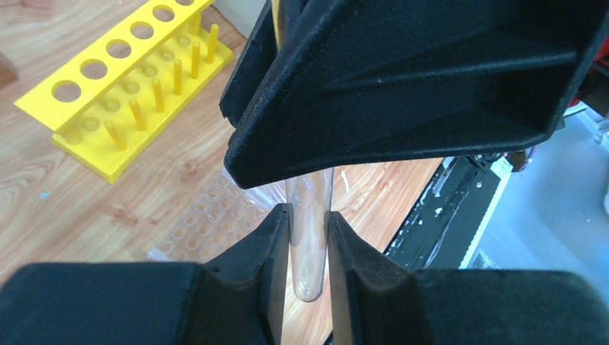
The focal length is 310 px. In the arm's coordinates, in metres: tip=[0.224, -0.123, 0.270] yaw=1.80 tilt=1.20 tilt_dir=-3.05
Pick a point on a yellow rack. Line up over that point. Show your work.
Yellow rack: pixel (129, 86)
Where the gripper would land: (308, 214)
Gap right in the image ≈ -0.152 m
Gap up in the image ≈ 0.184 m
Image right, in the arm's axes = (cos(yaw), sin(yaw)) = (cos(1.80), sin(1.80)) = (-0.227, 0.974)
Image up, in the arm's axes = (-sin(yaw), cos(yaw)) = (-0.974, -0.227)
Move = gap right * image right + gap up * image up = -0.152 * (-0.227, 0.974) + 0.184 * (-0.974, -0.227) = (-0.145, -0.190) m
New position = tip + move = (0.224, -0.123) + (-0.145, -0.190) = (0.079, -0.313) m
Distance to move = sqrt((-0.145)^2 + (-0.190)^2) = 0.239 m
Lined up already (within 0.02 m)? 0.239 >= 0.02, so no
